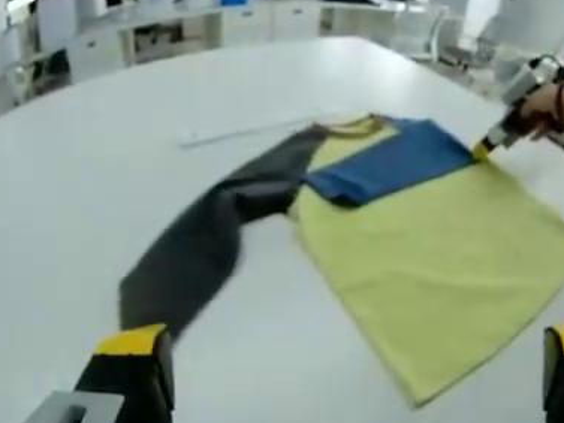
Q: Now determine: the yellow garment near <442, 265> or the point at <395, 405>, which is farther from the camera? Reply in plain English.
A: The farther one is the yellow garment near <442, 265>.
Q: Now determine: the point at <177, 48> or the point at <293, 236>, which is farther from the camera? Reply in plain English.
A: The farther one is the point at <177, 48>.
Q: Now determine: the point at <195, 45> or the point at <302, 68>, which is farther from the camera? Reply in plain English.
A: The farther one is the point at <195, 45>.
Q: Now determine: the point at <545, 21> or the point at <370, 405>, which is farther from the camera? Reply in plain English.
A: The farther one is the point at <545, 21>.
Q: How far are the yellow garment near <442, 265> and the point at <195, 45> from each other? Reply in plain English.
A: Roughly 173.2 inches.
Q: Can you measure the point at <545, 21> to the point at <177, 48>? Reply in plain English.
A: 208.3 inches or so.
